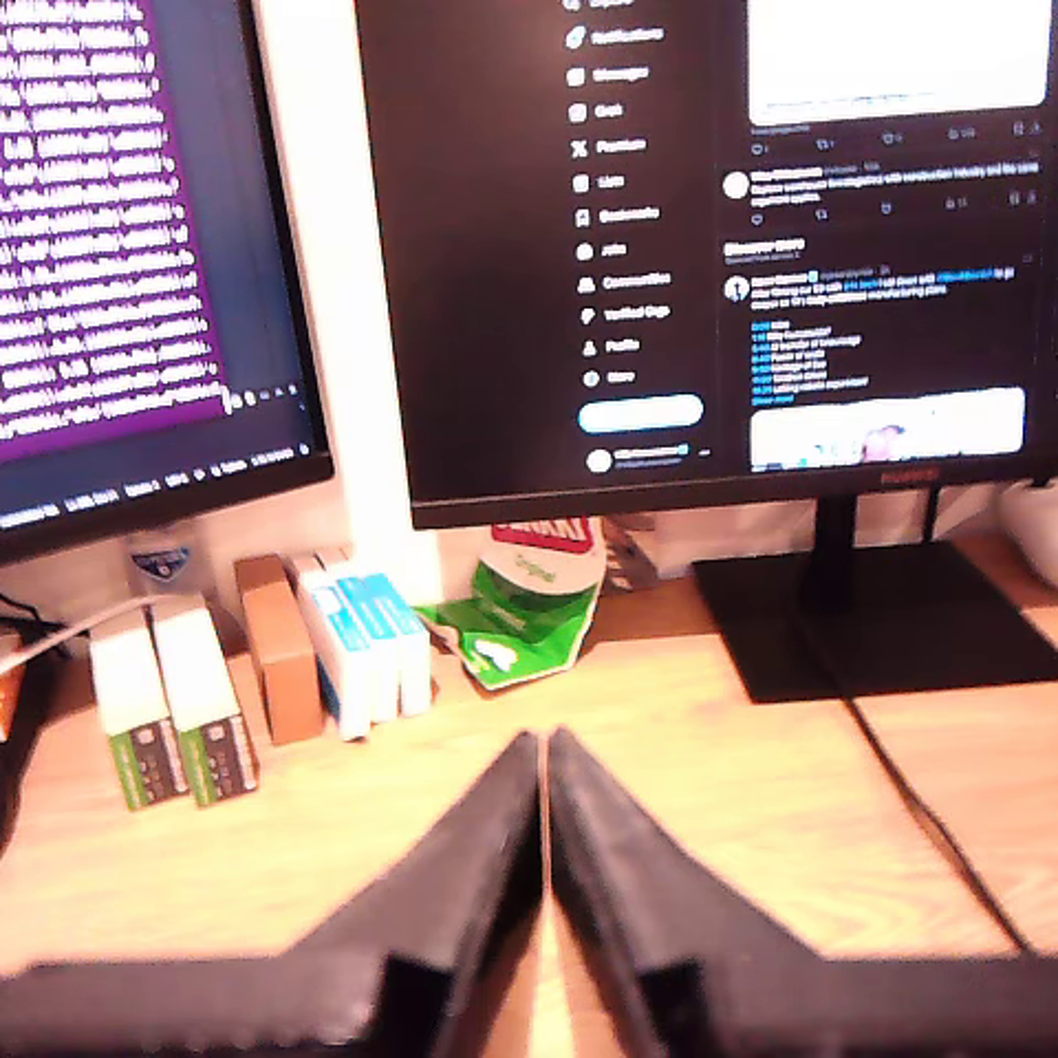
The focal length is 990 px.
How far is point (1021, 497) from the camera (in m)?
0.70
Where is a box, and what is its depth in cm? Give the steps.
Pixel: (281, 649)
Edges: (253, 654), (309, 641)
Size in pixels = sqrt((309 - 253)**2 + (654 - 641)**2) = 57 px
Physical size ~ 3.1 cm
Depth = focal length * physical size / size in pixels = 990 * 3.1 / 57 = 53.8 cm
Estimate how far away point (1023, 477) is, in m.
0.56
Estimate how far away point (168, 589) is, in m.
0.65
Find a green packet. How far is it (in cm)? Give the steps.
Pixel: (521, 629)
Edges: (465, 666), (598, 525)
Size in pixels = sqrt((598 - 465)**2 + (666 - 525)**2) = 194 px
Physical size ~ 12.1 cm
Depth = focal length * physical size / size in pixels = 990 * 12.1 / 194 = 61.7 cm
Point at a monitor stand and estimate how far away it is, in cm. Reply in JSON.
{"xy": [907, 618], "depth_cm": 63.7}
